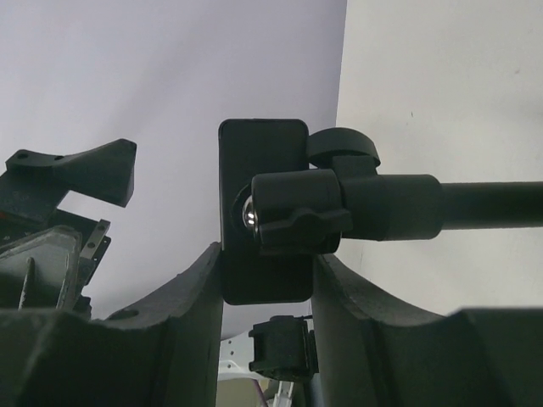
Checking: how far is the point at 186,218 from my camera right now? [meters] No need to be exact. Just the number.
0.75
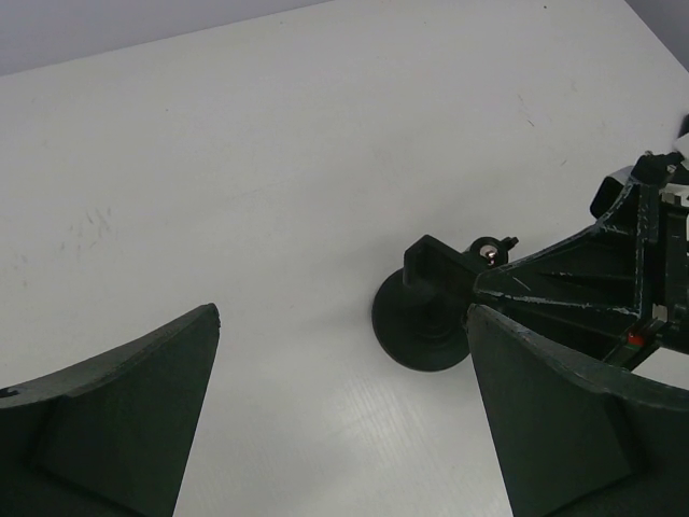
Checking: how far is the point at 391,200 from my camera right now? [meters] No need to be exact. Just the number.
0.48
